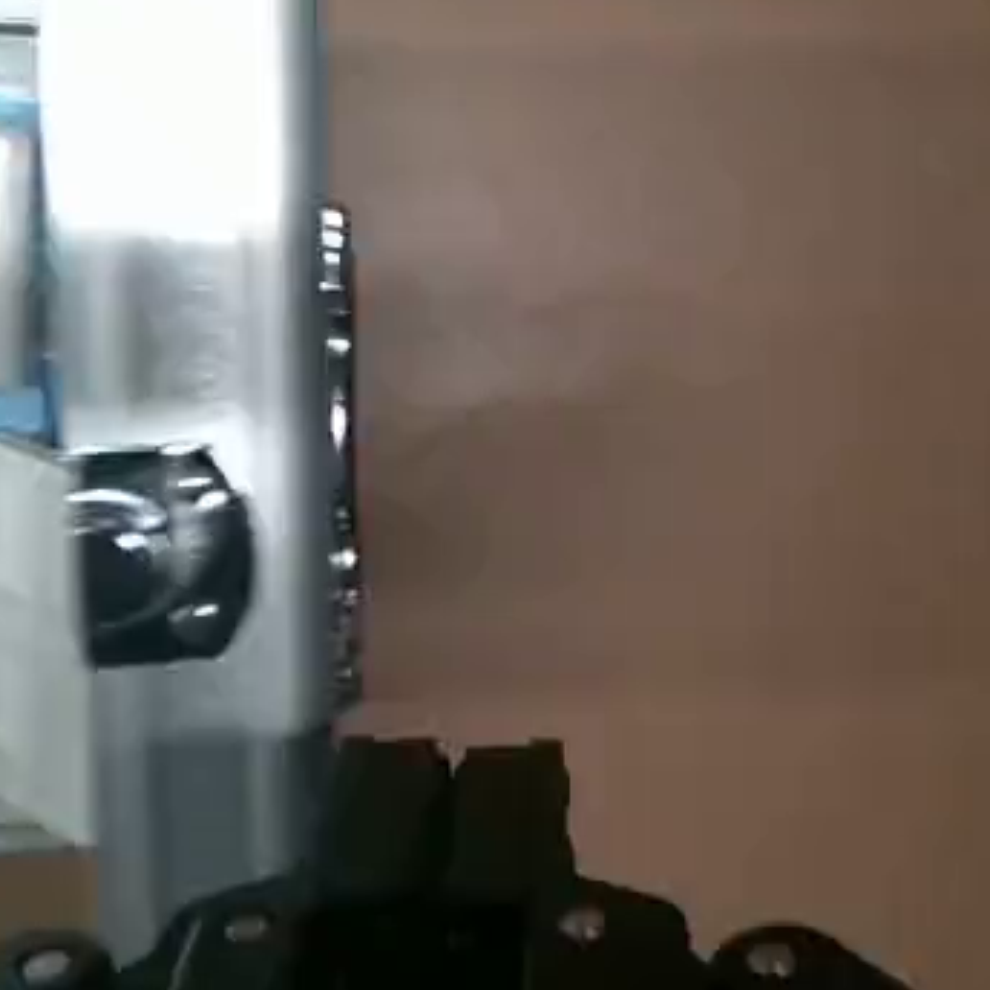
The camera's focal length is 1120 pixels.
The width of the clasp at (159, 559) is 2.5 centimeters.
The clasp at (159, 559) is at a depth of 16.3 centimeters.
